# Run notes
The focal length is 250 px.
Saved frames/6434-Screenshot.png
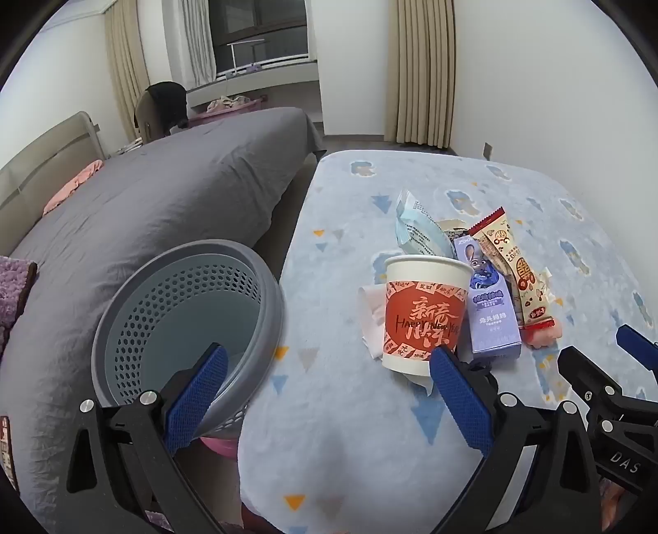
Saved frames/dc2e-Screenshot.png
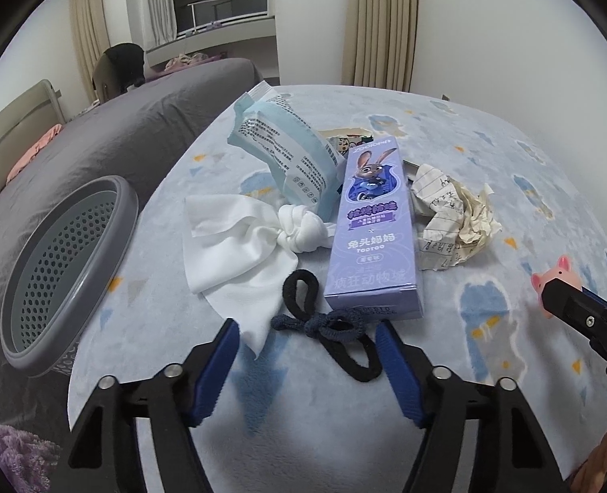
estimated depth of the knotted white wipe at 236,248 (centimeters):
15.1
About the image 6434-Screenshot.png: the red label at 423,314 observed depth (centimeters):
15.6
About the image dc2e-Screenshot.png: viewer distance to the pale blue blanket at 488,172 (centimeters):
23.8
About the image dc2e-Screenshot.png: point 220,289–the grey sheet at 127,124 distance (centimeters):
56.8
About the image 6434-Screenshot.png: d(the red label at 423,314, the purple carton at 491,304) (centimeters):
8.8
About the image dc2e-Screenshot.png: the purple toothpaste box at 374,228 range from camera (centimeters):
12.3
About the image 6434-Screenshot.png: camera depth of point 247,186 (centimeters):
66.7
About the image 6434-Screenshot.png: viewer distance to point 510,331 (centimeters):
16.1
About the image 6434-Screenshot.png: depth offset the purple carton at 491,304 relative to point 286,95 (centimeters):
-190.0
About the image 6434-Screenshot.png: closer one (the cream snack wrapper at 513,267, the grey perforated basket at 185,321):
cream snack wrapper
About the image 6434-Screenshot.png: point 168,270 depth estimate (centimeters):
32.2
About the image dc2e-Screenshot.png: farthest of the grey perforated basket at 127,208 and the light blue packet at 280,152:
grey perforated basket
